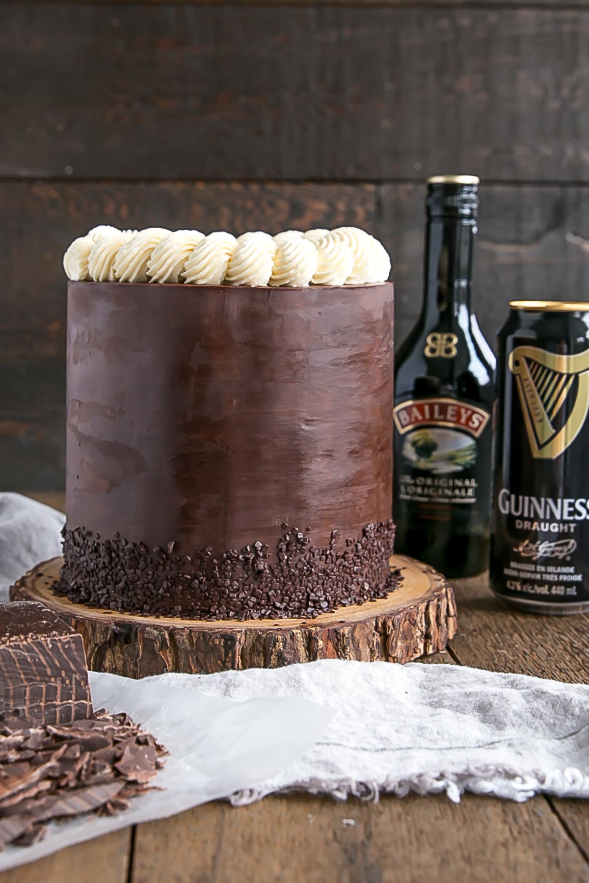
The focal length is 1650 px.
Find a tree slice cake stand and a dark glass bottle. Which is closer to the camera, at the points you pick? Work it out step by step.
Tree slice cake stand: pixel (258, 640), depth ≈ 76.4 cm
Dark glass bottle: pixel (446, 401), depth ≈ 92.3 cm
Depths: 76.4 < 92.3
Answer: tree slice cake stand
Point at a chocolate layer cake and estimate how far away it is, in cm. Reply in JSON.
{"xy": [228, 449], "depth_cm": 78.3}
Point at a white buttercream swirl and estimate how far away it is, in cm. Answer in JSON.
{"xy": [364, 256], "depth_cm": 81.2}
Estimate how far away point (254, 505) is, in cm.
78.8
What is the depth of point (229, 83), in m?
1.218
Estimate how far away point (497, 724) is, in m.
0.705
